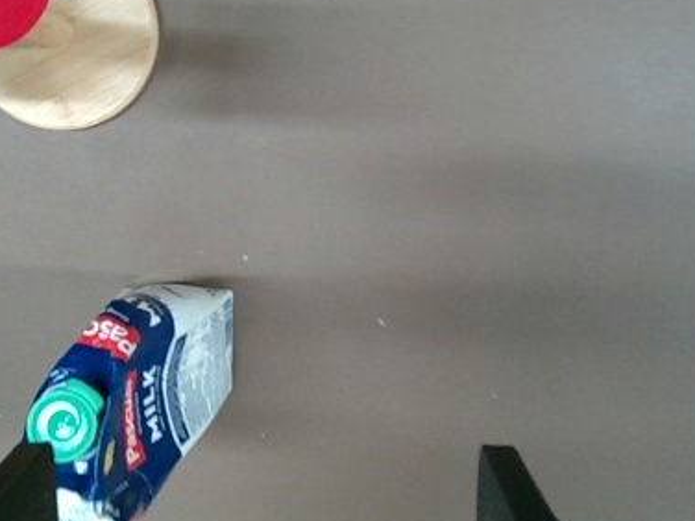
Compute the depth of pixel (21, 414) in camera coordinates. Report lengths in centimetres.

Maybe 49.9 cm.

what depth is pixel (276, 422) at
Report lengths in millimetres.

I'd estimate 506 mm.

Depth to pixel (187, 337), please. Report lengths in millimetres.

It's 394 mm away.

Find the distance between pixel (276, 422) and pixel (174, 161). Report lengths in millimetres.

It comes to 193 mm.

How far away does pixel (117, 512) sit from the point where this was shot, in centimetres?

It's roughly 31.8 cm from the lens.

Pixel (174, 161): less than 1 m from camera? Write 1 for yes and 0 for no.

1

